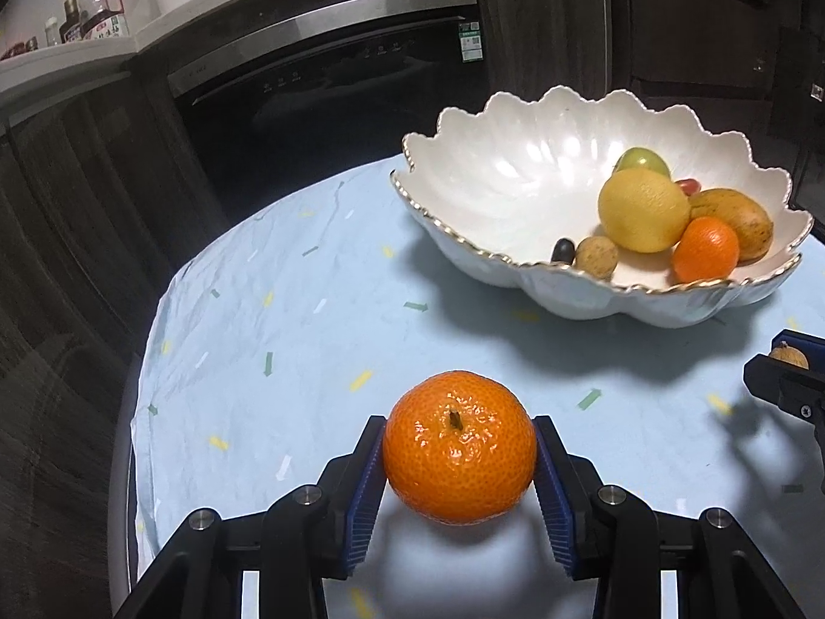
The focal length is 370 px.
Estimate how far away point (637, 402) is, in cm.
16.5
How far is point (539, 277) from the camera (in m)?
0.143
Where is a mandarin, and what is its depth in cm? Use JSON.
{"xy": [457, 439], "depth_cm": 9.2}
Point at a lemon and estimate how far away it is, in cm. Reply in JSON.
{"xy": [643, 212], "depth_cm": 18.9}
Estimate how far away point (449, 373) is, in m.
0.110
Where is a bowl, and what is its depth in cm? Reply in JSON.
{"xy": [505, 182], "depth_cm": 29.3}
